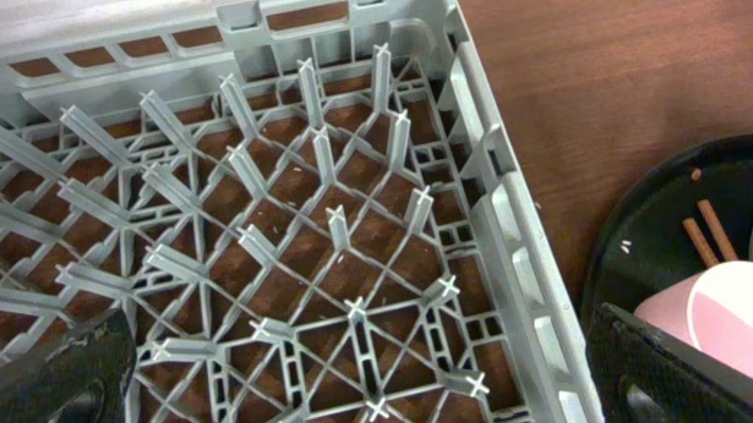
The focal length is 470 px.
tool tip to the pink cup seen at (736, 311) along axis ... 13.2 cm
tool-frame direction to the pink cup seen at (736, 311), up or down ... Down
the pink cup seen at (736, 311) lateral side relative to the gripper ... Right
